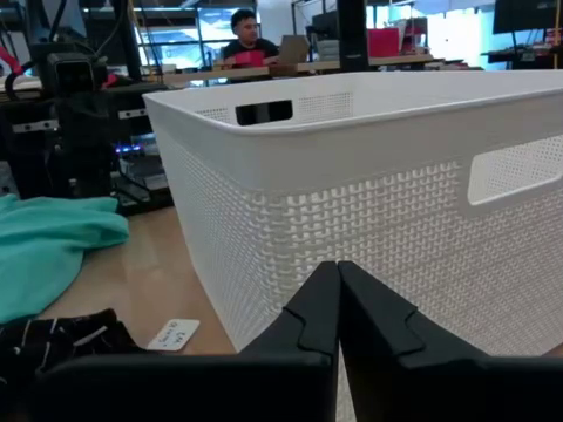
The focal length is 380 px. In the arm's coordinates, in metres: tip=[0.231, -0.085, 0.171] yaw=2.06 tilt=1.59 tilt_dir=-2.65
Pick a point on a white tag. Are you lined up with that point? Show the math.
White tag: pixel (176, 332)
Spot straight below the gripper: below the image
Error right in the image ≈ -0.151 m
Error up in the image ≈ 0.223 m
Image right, in the arm's axes = (cos(yaw), sin(yaw)) = (cos(2.06), sin(2.06)) = (-0.470, 0.883)
Image up, in the arm's axes = (-sin(yaw), cos(yaw)) = (-0.883, -0.470)
Move = error right × image right + error up × image up = -0.151 × (-0.470, 0.883) + 0.223 × (-0.883, -0.470) = (-0.126, -0.238) m
Target = tip + move = (0.231, -0.085) + (-0.126, -0.238) = (0.105, -0.323) m
Length of the move = √((-0.126)² + (-0.238)²) = 0.269 m
Lined up (within 0.02 m)? 0.269 ≥ 0.02, so no
